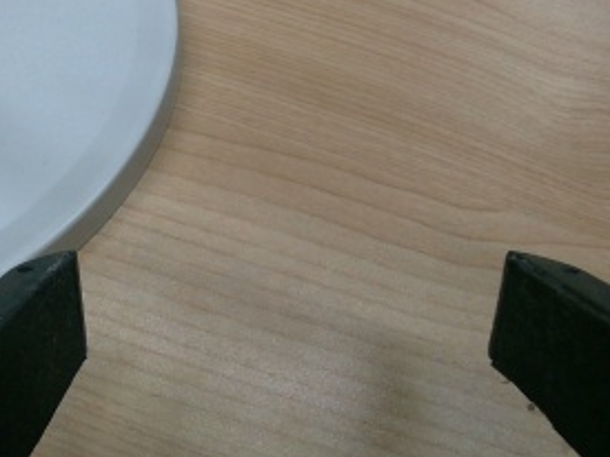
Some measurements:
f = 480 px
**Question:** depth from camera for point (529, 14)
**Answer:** 18.8 centimetres.

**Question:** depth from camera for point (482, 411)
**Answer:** 11.7 centimetres.

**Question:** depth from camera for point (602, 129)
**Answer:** 16.6 centimetres.

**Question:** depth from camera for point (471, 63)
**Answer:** 17.2 centimetres.

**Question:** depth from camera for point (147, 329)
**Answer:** 11.2 centimetres.

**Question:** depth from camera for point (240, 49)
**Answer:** 15.9 centimetres.

